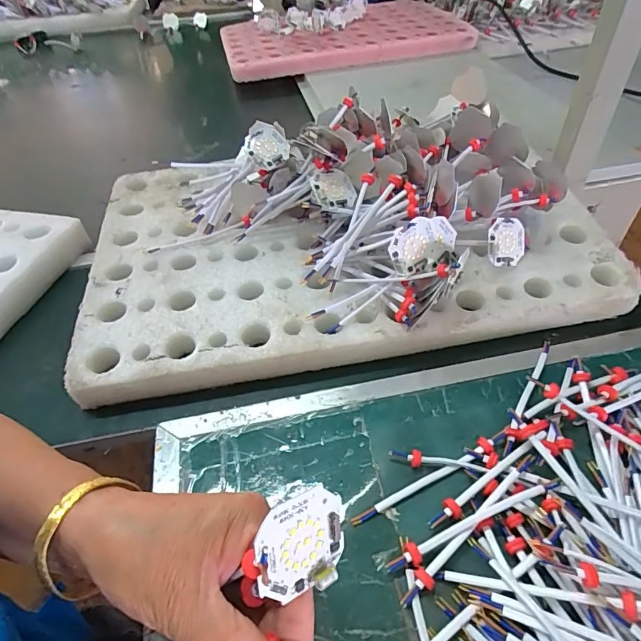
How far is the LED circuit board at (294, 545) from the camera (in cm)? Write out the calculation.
Endpoints: (338, 494), (261, 598)
Real span ≈ 5.7 cm
Span in the image = √((338 - 261)² + (598 - 494)²) = 129 px
Focal length ≈ 440 px
Depth = focal length · real span / span in the image = 440 · 5.7 / 129 = 19.4 cm
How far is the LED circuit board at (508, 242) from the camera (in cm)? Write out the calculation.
Endpoints: (506, 217), (506, 266)
Real span ≈ 4.9 cm
Span in the image = 266 - 217 = 49 px
Depth = focal length · real span / span in the image = 440 · 4.9 / 49 = 44.0 cm
